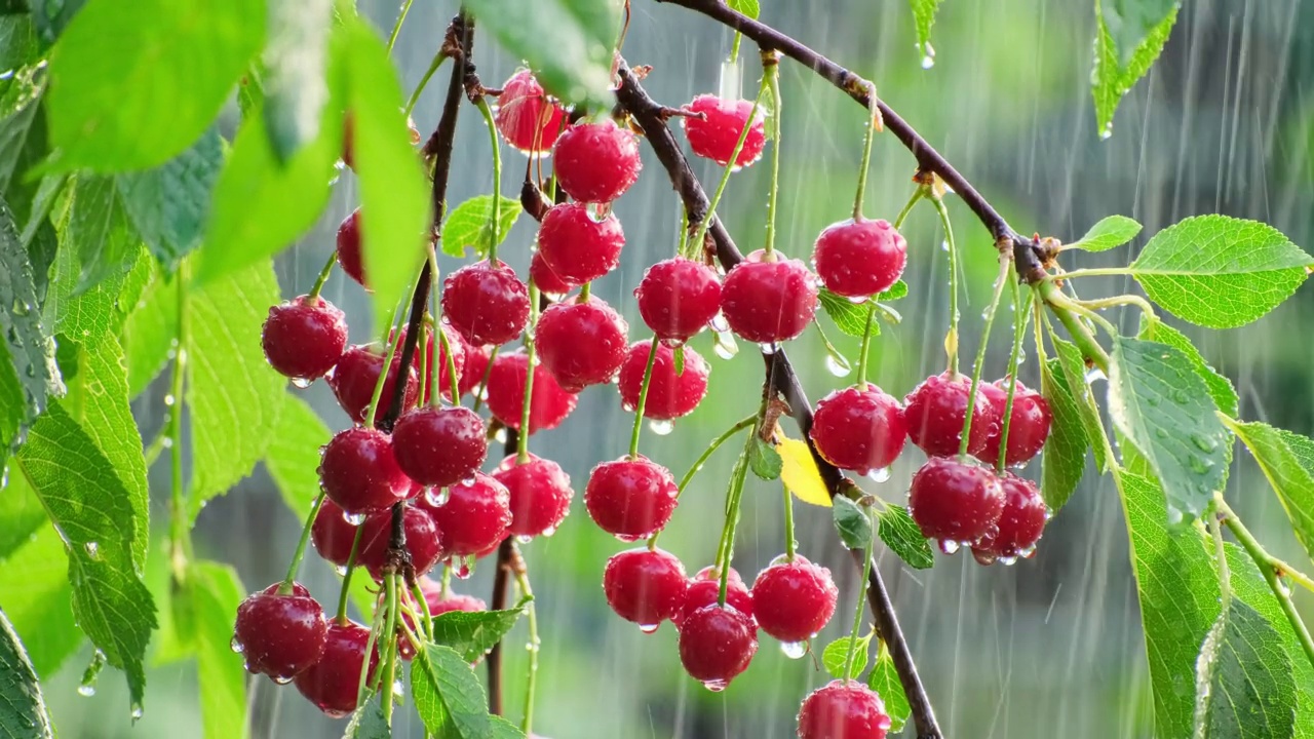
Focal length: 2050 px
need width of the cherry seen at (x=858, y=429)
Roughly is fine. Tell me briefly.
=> Looks like 2 centimetres.
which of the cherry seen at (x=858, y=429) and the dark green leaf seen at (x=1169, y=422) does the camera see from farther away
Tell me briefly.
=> The cherry is further.
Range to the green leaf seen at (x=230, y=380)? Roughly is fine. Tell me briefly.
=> Maybe 51 centimetres.
